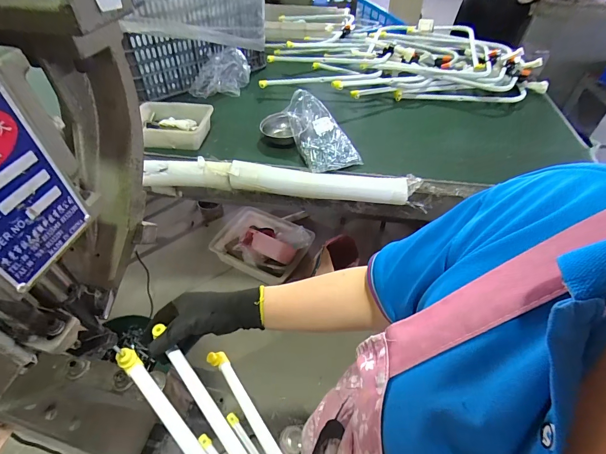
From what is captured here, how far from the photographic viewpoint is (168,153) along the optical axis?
101.9 centimetres

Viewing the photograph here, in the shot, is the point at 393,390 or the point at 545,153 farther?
the point at 545,153

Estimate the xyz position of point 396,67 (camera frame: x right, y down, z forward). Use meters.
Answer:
(0.390, -0.668, 1.381)

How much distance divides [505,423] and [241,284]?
1.668 metres

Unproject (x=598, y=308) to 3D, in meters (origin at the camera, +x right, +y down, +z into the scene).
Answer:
(0.132, 0.037, 0.148)

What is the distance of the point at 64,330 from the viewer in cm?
26.4

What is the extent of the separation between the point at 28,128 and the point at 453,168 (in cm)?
108.4

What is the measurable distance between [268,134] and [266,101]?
330 mm

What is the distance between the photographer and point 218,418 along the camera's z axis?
1.280 ft

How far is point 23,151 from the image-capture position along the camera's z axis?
0.200 meters

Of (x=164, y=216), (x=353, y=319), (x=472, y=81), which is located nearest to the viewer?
(x=353, y=319)

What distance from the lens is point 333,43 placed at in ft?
5.543

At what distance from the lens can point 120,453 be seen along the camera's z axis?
2.997 ft

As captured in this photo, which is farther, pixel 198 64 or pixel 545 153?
pixel 198 64

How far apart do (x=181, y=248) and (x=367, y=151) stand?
4.162ft

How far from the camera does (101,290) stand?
0.330 metres

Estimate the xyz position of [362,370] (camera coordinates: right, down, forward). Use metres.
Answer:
(0.048, 0.115, 0.266)

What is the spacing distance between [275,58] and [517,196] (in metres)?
1.402

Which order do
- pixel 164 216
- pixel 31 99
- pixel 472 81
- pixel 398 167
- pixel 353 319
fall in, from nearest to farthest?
pixel 31 99, pixel 353 319, pixel 398 167, pixel 472 81, pixel 164 216

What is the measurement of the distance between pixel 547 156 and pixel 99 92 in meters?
1.241

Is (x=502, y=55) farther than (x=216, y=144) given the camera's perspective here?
Yes

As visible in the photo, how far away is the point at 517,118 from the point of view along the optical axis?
3.884ft

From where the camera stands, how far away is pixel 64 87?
24.8 cm
